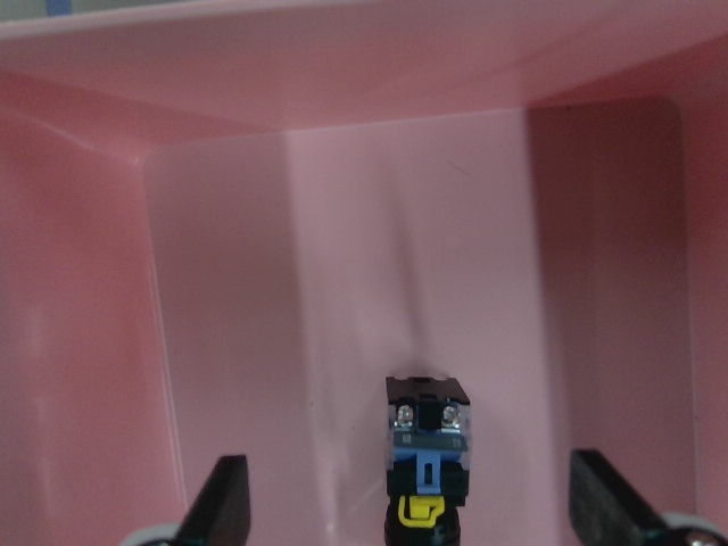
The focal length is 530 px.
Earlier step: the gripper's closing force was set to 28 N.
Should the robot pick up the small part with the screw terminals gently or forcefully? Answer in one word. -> Gently
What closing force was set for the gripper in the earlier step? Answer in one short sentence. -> The closing force was set to 28 N.
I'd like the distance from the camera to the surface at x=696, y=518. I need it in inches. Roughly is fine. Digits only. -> 9
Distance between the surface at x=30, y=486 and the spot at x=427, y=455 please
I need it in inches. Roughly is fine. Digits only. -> 5
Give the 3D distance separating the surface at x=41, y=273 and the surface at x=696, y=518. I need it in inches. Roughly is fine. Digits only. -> 10
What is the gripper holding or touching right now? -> Nothing
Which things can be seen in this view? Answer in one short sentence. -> A pink bin holds a small black part with blue and yellow pieces, and two dark gripper fingers show at the bottom.
